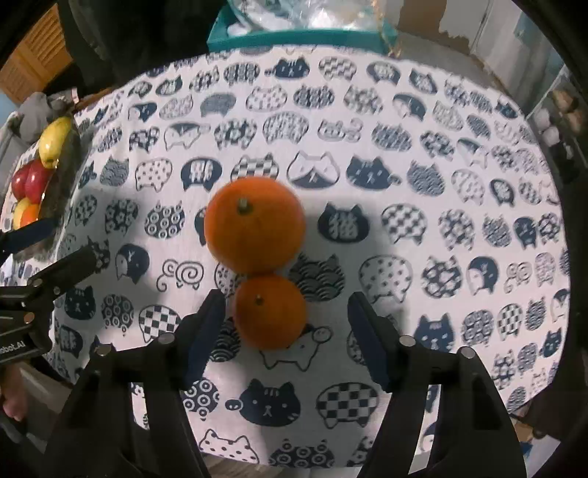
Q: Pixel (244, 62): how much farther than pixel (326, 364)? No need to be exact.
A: 0.07 metres
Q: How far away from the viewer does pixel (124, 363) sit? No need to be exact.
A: 0.06 metres
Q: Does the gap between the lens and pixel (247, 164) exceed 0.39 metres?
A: No
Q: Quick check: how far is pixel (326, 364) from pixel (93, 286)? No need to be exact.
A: 0.21 metres
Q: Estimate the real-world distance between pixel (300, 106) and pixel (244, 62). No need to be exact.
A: 0.10 metres
